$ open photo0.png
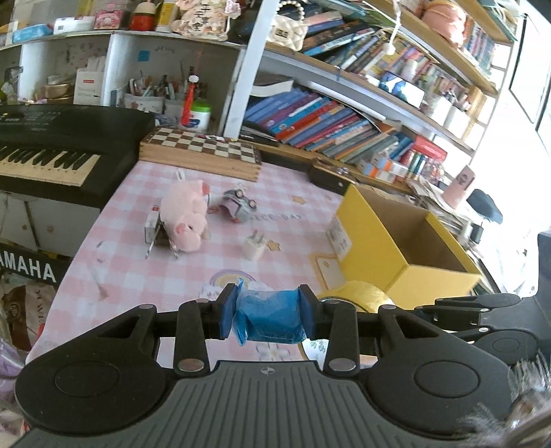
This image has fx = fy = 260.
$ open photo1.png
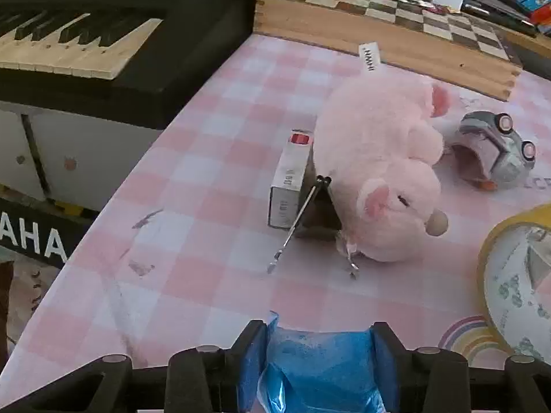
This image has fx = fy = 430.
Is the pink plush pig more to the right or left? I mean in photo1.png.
Right
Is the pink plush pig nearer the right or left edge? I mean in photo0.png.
Left
